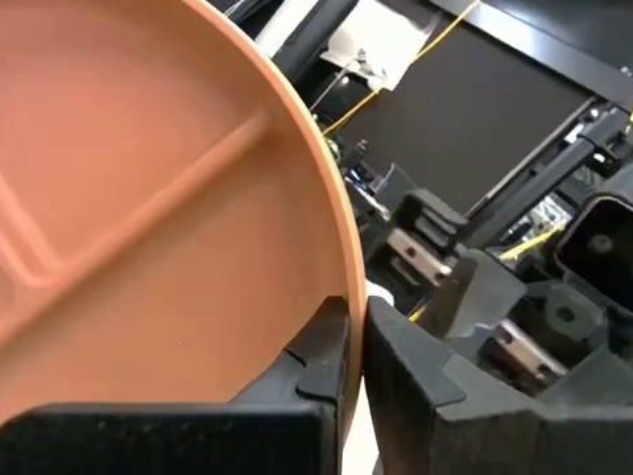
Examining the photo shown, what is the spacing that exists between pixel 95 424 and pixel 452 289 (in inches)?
7.04

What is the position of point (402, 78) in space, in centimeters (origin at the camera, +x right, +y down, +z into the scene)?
(76.0, -140.4, 379.9)

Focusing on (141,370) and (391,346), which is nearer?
(391,346)

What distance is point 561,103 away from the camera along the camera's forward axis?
3.240m

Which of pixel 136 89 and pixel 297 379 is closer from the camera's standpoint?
pixel 297 379

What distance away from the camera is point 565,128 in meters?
3.203

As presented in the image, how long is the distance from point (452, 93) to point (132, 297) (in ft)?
12.664

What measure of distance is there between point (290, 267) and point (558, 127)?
3.674 metres

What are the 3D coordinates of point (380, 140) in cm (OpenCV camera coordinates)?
(55.5, -84.7, 376.1)

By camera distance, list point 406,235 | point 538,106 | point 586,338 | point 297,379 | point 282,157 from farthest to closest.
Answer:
point 538,106 > point 406,235 > point 586,338 > point 282,157 > point 297,379

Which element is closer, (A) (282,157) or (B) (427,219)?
(A) (282,157)

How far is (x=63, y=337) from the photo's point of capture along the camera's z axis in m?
0.124

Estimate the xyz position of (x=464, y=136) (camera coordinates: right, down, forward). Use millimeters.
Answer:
(1196, -815, 3487)

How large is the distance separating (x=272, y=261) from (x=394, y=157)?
3.682 metres

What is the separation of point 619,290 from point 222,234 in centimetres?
17.0

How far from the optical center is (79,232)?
0.125 meters

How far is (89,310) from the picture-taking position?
0.406ft

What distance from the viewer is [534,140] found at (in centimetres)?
327.4

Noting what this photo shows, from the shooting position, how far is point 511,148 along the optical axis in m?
3.337

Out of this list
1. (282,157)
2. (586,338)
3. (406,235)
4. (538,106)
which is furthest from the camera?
(538,106)

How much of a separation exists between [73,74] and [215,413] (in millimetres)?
125

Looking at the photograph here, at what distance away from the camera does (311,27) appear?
80.17 inches

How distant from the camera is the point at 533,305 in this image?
19.5 centimetres
